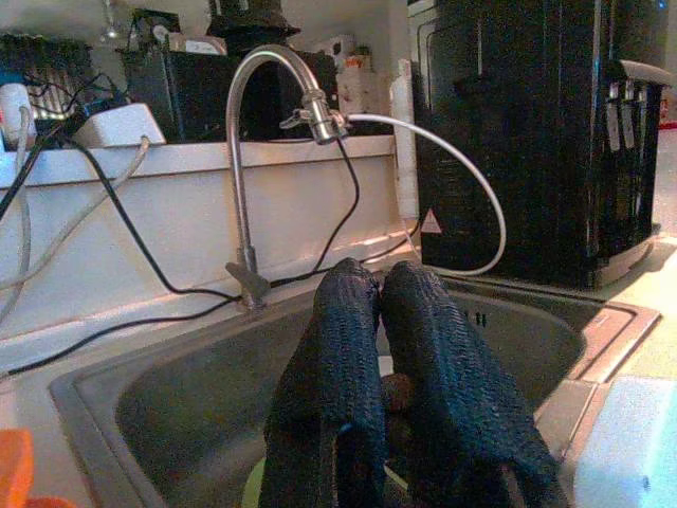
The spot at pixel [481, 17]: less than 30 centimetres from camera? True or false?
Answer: false
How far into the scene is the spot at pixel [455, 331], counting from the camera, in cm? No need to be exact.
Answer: 7 centimetres
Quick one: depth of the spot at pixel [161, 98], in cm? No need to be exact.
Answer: 65 centimetres
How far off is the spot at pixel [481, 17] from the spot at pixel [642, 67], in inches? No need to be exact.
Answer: 9 inches
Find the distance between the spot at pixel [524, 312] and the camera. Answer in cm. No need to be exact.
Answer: 55 centimetres
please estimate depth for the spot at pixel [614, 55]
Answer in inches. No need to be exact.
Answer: 21 inches
